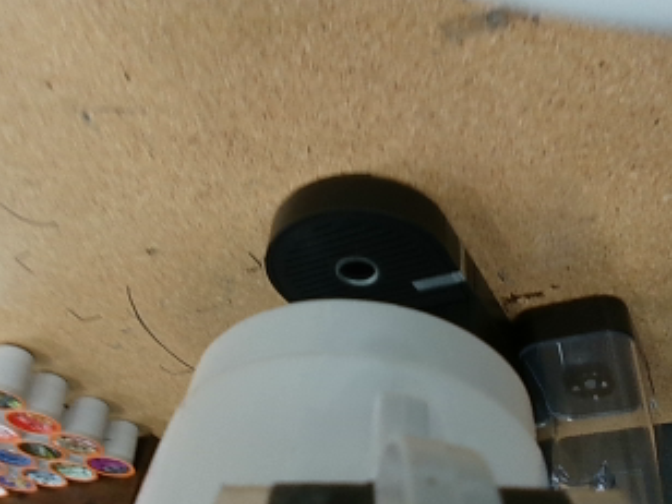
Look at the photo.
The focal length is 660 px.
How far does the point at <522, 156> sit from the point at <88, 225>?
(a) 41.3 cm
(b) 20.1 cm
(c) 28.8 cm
c
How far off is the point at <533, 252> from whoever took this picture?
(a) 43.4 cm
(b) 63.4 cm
a
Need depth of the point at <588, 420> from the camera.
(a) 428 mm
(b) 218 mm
a
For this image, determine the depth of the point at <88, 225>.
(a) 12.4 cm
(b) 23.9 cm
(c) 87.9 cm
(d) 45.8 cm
d
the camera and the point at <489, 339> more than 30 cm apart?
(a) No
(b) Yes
b
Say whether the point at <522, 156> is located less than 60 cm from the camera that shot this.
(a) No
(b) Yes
b
